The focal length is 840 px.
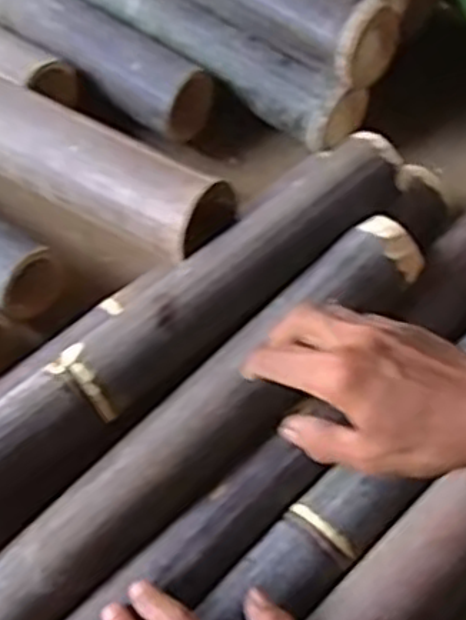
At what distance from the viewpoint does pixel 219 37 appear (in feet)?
2.689

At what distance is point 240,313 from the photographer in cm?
64.0

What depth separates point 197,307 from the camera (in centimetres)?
62.8

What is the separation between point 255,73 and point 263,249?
9.62 inches

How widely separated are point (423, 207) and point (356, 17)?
6.70 inches

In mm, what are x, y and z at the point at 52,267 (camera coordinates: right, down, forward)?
(-153, -34, 750)

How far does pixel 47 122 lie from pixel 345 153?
242mm

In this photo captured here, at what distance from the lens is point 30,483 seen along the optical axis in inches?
24.49

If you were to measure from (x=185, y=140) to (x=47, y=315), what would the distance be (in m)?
0.215

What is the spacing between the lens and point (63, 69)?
0.831 metres

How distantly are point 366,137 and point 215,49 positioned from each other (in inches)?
8.57

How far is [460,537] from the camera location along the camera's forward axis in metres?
0.562

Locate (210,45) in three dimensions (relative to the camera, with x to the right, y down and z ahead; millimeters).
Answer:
(-18, -248, 826)

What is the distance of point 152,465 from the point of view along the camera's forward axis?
59.9 cm

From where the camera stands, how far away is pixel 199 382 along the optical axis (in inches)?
25.03

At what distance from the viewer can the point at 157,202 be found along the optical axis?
66.9 cm

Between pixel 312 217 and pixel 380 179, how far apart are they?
0.237ft

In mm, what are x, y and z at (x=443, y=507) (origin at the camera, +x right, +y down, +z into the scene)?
(151, 142, 582)
